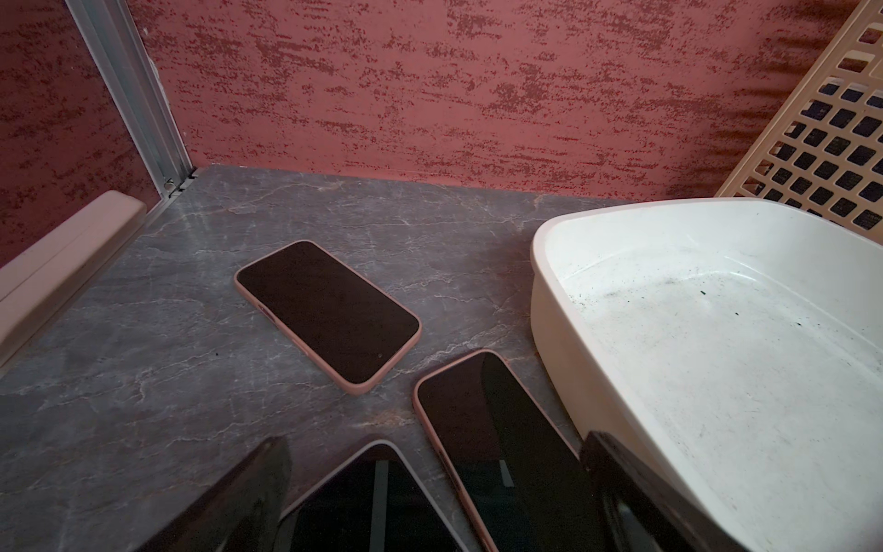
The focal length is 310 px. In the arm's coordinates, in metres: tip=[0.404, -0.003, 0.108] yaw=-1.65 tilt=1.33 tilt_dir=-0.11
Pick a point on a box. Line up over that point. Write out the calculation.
Box: pixel (718, 377)
Where the gripper would land: (415, 526)
Error right in the image ≈ 0.241 m
Error up in the image ≈ 0.098 m
Image right, in the arm's axes = (cos(yaw), sin(yaw)) = (cos(-1.65), sin(-1.65)) = (-0.079, -0.997)
Image up, in the arm's axes = (-sin(yaw), cos(yaw)) = (0.997, -0.079)
Move = error right × image right + error up × image up = 0.241 × (-0.079, -0.997) + 0.098 × (0.997, -0.079) = (0.079, -0.248) m
Goal = tip + move = (0.404, -0.003) + (0.079, -0.248) = (0.483, -0.251) m
Distance to move = √(0.079² + (-0.248)²) = 0.260 m
Lined up before moving (within 0.02 m)? 0.260 ≥ 0.02, so no
